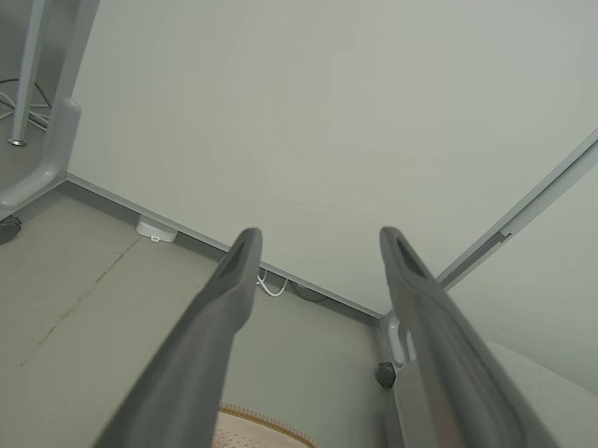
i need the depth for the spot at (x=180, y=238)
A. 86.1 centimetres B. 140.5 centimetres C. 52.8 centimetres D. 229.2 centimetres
A
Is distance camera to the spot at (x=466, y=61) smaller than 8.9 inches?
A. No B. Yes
A
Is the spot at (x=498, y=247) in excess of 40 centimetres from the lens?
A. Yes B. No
A
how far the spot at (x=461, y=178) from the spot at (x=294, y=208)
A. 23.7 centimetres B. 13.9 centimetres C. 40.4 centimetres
C
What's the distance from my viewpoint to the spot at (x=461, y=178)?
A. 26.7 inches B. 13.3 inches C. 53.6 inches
A
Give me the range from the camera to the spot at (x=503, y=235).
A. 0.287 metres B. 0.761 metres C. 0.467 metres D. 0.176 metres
B
